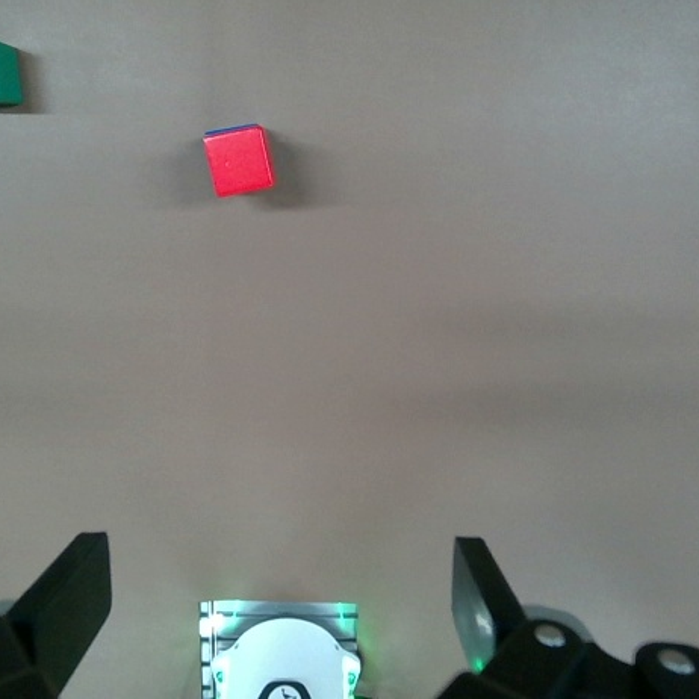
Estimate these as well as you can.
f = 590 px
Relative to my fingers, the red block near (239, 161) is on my left.
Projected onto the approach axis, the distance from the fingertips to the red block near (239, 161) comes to 361 mm.
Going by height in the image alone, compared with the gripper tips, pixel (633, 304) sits higher.
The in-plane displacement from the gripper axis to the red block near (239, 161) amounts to 60 mm left and 171 mm up.
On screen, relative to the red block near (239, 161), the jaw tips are lower.
